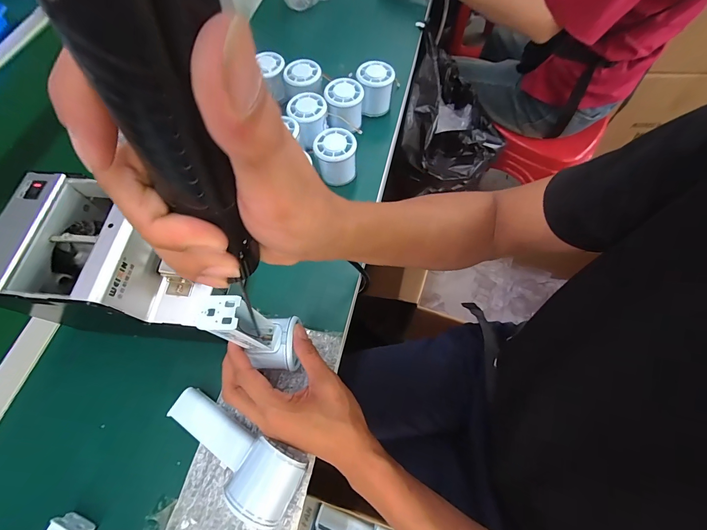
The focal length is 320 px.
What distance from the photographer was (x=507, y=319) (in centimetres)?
110.4

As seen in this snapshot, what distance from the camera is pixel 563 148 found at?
2.679 feet

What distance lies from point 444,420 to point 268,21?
0.793m

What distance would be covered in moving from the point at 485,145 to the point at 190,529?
2.559 feet

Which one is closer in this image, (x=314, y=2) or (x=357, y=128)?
(x=357, y=128)

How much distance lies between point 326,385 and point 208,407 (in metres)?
0.131

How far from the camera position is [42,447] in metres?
0.365

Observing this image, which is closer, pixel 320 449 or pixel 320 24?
pixel 320 449

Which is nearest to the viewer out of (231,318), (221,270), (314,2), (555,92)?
(221,270)

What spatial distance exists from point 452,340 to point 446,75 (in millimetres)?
728

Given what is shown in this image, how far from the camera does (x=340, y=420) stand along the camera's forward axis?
29.1 centimetres

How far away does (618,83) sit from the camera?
2.208 ft

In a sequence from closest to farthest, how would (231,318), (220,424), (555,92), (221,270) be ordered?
(221,270) → (231,318) → (220,424) → (555,92)

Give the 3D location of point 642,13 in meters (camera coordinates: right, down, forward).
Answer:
(0.486, -0.424, 0.537)

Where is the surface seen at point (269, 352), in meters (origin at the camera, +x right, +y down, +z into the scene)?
(-0.085, 0.088, 0.322)

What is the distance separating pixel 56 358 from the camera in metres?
0.411

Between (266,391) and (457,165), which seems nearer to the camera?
(266,391)

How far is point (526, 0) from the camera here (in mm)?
513

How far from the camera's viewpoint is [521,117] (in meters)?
0.781

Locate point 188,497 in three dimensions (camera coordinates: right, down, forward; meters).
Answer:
(-0.165, 0.232, 0.318)

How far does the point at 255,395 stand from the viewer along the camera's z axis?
286mm

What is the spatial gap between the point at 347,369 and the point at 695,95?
143.1 centimetres

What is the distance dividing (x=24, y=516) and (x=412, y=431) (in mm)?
448
